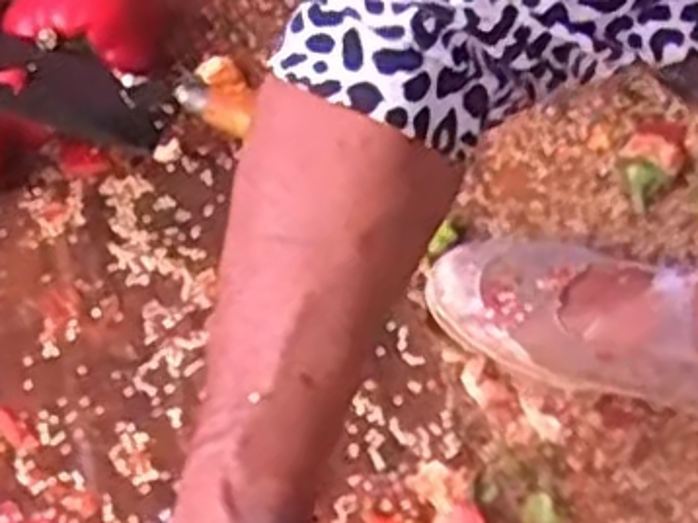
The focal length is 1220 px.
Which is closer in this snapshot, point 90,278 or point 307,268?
point 307,268

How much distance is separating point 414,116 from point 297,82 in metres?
0.039

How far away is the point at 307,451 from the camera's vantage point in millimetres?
366

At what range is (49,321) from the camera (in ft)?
2.243

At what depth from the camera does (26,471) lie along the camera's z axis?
0.622 metres

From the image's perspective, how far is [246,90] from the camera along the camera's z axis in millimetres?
768

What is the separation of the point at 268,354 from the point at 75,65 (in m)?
0.426

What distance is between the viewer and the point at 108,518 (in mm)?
606

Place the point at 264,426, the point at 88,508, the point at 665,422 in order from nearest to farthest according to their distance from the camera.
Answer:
the point at 264,426 → the point at 88,508 → the point at 665,422

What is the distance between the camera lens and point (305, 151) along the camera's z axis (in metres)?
0.380

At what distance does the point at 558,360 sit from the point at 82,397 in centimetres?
25.4

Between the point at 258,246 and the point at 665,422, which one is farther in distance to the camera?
the point at 665,422

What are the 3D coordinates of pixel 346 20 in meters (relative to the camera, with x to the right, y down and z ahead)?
(-0.001, -0.075, 0.377)

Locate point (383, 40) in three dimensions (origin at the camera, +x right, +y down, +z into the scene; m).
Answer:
(0.011, -0.068, 0.376)

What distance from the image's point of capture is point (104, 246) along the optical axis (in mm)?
723

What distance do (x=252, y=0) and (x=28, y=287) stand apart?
30.8 cm

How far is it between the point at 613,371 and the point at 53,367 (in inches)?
11.85

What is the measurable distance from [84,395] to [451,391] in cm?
19.7

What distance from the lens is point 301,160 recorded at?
380 mm

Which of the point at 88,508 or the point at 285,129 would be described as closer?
the point at 285,129

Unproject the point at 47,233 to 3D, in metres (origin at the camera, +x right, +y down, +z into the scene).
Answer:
(-0.182, -0.017, 0.728)

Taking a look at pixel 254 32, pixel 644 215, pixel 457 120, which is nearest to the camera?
pixel 457 120

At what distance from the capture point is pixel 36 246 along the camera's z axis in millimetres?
722
